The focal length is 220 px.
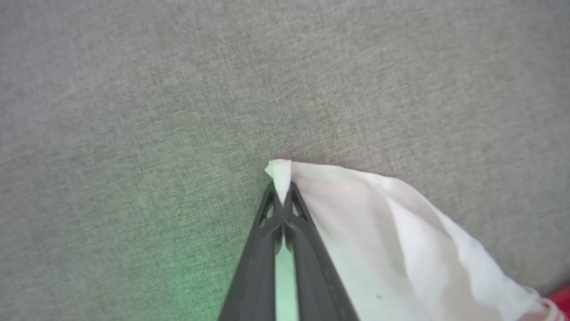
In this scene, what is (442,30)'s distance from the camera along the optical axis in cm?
9.6

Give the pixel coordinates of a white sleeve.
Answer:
(378, 232)

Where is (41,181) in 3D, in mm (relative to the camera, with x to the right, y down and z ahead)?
(-112, 13, 95)

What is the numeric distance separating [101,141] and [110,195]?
0.080 feet

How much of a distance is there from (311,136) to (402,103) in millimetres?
42

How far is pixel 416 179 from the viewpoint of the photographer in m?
0.096

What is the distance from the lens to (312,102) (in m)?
0.094

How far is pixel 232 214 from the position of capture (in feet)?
0.311

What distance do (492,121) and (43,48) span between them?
0.209 m

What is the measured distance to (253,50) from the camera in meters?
0.093

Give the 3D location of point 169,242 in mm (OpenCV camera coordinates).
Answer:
(-50, 39, 94)

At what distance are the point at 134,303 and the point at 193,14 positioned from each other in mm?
133

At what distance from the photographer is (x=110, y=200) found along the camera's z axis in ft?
0.309

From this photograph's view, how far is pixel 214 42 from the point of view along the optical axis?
9.3 cm

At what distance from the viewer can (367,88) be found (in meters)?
0.094
